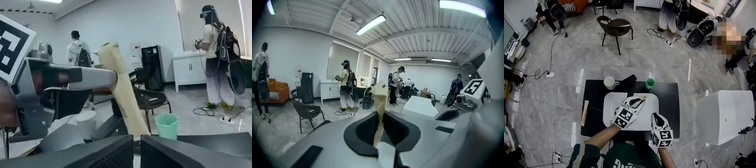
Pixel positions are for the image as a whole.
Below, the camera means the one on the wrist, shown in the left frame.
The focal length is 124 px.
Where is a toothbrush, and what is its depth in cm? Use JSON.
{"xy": [120, 91], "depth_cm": 20.9}
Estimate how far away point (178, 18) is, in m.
2.71
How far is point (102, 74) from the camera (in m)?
0.18
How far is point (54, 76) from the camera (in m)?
0.14
